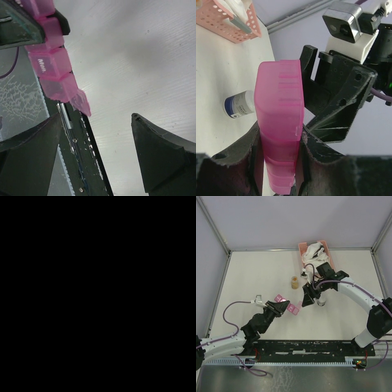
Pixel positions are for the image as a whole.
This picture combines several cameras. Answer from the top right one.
the strip @ (280, 114) z-depth: 82 mm
grip width for the strip @ (280, 114): 22 mm
measured distance the strip @ (280, 114) to the blue label @ (240, 105): 292 mm
the blue label @ (240, 105) depth from viewpoint: 361 mm
